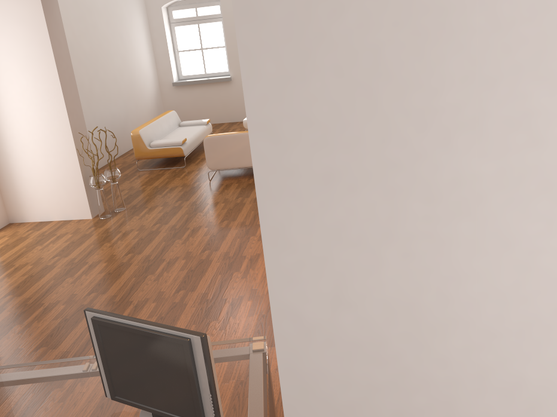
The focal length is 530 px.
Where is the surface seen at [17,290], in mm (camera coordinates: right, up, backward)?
(-2375, -741, -4839)

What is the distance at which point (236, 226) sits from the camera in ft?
18.9

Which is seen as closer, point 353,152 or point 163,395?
point 353,152

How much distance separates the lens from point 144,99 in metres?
11.1

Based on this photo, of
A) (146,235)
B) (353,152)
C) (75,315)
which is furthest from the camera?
(146,235)

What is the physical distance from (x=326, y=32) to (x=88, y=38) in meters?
9.08

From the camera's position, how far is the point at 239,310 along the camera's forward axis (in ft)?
13.4

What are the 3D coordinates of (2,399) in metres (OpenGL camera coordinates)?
(-1.10, -0.76, -2.13)

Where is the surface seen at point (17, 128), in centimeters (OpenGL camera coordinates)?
(-308, 94, -626)

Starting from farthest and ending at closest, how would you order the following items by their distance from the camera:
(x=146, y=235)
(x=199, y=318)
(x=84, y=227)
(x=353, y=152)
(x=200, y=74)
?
(x=200, y=74), (x=84, y=227), (x=146, y=235), (x=199, y=318), (x=353, y=152)

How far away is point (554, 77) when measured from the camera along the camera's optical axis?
2.66ft

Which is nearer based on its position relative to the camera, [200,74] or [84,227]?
[84,227]

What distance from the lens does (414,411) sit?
106cm

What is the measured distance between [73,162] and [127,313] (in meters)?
2.80

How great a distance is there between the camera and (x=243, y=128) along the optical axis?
36.4 feet

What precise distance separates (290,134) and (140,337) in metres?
1.13

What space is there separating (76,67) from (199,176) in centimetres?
279

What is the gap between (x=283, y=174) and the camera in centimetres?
92

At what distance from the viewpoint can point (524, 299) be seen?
3.09 feet

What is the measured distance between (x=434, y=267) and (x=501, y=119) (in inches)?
11.0

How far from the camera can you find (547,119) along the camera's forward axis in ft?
2.73

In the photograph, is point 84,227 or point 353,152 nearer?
point 353,152

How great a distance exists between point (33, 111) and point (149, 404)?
206 inches
